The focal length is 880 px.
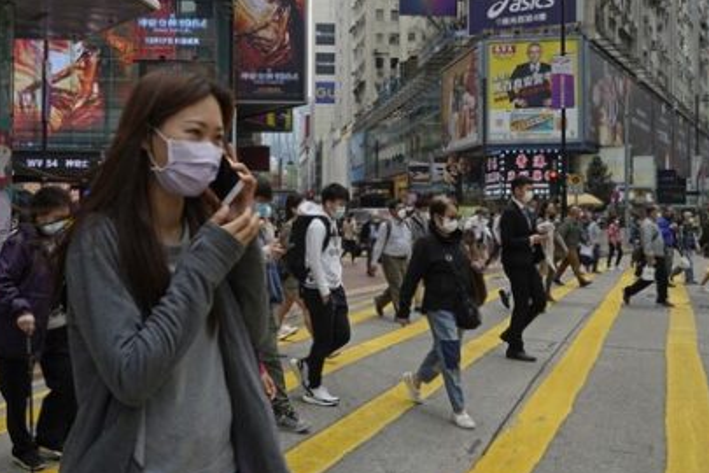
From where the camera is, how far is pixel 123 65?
146 feet

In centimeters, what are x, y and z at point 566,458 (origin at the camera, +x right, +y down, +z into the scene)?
(135, 142, 584)

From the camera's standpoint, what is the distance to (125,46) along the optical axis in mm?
44757

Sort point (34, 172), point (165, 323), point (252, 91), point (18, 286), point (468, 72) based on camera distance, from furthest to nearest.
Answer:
1. point (468, 72)
2. point (252, 91)
3. point (34, 172)
4. point (18, 286)
5. point (165, 323)

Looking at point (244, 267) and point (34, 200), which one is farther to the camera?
point (34, 200)

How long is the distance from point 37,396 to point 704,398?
18.8 feet

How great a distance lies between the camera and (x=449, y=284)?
6741mm

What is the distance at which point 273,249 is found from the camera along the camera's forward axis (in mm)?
6573

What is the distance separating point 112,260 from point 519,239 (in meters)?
8.25

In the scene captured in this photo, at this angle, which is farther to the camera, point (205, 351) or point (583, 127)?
point (583, 127)

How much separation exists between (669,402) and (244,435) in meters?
6.45

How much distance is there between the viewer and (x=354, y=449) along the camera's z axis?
233 inches

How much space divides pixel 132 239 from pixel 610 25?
198 ft

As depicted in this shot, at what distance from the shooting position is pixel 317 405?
7218 millimetres

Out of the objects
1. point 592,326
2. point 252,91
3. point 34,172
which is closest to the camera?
point 592,326

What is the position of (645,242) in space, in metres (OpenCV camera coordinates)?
(4.95, 0.09, 15.47)

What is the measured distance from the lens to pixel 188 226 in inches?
81.5

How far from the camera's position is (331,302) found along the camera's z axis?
7441 mm

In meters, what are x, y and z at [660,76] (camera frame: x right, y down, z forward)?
(25.45, -13.40, 74.85)

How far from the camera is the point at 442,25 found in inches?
2648

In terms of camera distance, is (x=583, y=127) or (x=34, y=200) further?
(x=583, y=127)

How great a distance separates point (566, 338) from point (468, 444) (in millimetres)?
5516

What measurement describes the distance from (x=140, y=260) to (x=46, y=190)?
12.0 feet
